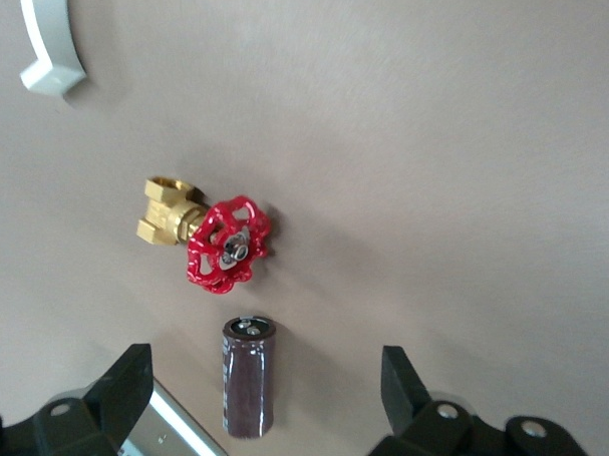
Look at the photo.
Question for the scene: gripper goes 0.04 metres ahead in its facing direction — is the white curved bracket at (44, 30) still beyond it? yes
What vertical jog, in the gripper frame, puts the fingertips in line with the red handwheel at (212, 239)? Approximately 0.051 metres up.
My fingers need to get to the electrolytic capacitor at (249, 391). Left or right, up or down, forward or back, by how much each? The fingertips need to go 0.013 metres left, 0.036 metres down and 0.046 metres forward.
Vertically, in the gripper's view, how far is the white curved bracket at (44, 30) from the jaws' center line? Approximately 0.164 metres up.
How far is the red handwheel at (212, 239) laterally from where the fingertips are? Something like 0.027 metres left.
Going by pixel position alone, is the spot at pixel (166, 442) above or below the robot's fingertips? The spot at pixel (166, 442) appears below the robot's fingertips in the image.
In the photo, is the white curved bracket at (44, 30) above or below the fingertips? In the photo, the white curved bracket at (44, 30) is above the fingertips.
